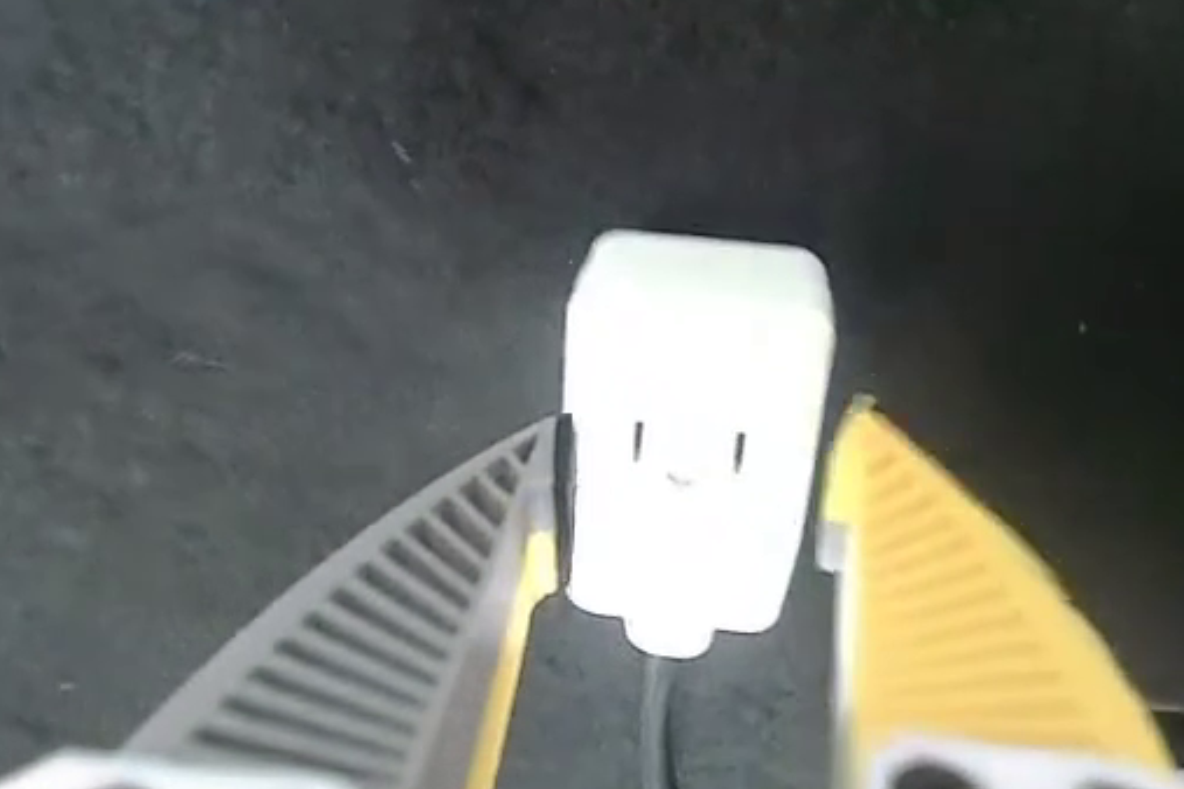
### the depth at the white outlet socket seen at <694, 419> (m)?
Approximately 0.119 meters

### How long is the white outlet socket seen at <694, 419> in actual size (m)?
Approximately 0.052 meters

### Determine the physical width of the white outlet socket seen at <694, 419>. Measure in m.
Approximately 0.028 meters

